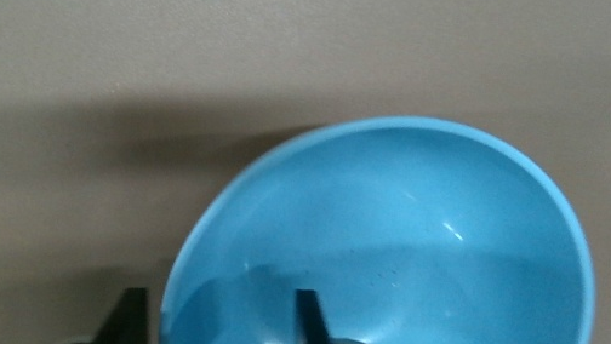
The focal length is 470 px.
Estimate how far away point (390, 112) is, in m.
0.181
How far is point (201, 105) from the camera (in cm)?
17.3
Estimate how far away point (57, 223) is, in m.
0.177
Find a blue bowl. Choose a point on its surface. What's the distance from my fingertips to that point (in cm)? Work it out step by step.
Where the fingertips would meet: pixel (220, 314), depth ≈ 16.4 cm
Blue bowl: pixel (404, 241), depth ≈ 18.1 cm
Ahead = object depth − fingertip depth = 18.1 − 16.4 = 1.7 cm
Right of the fingertips ≈ 7.0 cm
Down from the fingertips ≈ -2.2 cm
Total distance = √(ahead² + right² + down²) = √(1.7² + 7.0² + (-2.2)²) = 7.5 cm
